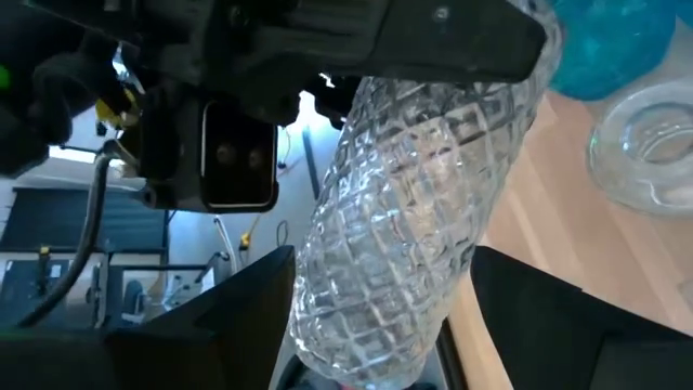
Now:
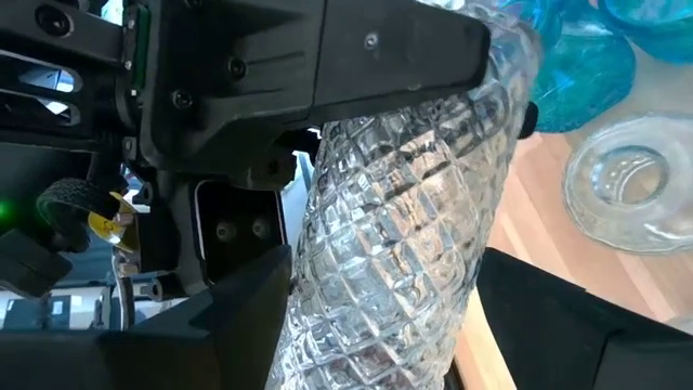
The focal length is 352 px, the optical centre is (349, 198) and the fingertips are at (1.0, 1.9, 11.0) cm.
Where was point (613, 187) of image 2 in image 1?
[641, 146]
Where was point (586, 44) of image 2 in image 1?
[626, 4]
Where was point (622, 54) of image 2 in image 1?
[664, 14]
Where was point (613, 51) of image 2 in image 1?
[656, 9]
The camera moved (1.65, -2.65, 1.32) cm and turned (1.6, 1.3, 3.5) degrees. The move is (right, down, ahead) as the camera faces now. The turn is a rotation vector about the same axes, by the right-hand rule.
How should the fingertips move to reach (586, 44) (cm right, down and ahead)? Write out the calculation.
Match in image 1: (626, 4)
Lens distortion: small
Without the rotation = (626, 4) rotated by (-1.6, -1.3, -3.5) degrees = (598, 4)
Shift in y = 4 - 44 = -40 px
Pixels from centre = 4 - 198 = -194 px
Depth = (focal length * move down - pixels from centre * move ahead) / shift = (352 * (-2.65) - (-194) * 1.32) / (-40) = (-932.8 - (-256.08)) / (-40) = -676.72 / (-40) = 16.9 cm
Right of the camera ~ 11.5 cm
Down from the camera ~ -7.5 cm
From the fingertips = (right, down, depth) - fingertips = (11.5, -7.5, 16.9) - (1.0, 1.9, 11.0) = (10.5, -9.4, 5.9) cm
Is that point where the fingertips would close? no
